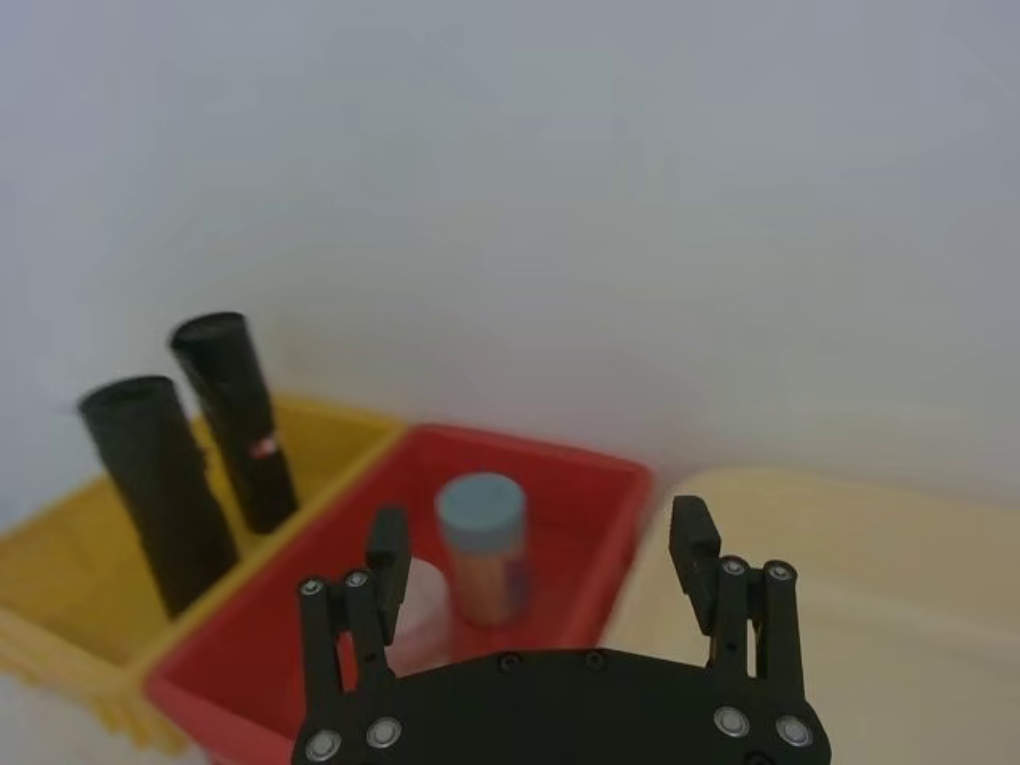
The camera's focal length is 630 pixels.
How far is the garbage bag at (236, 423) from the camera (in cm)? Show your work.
Physical size ≈ 4.1 cm
Endpoints: (212, 434), (271, 409)
Size in pixels = √((271 - 212)² + (434 - 409)²) = 64 px
Depth = focal length · physical size / size in pixels = 630 · 4.1 / 64 = 40.4 cm
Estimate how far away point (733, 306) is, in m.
0.335
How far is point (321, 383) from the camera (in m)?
0.506
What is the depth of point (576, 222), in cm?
35.4
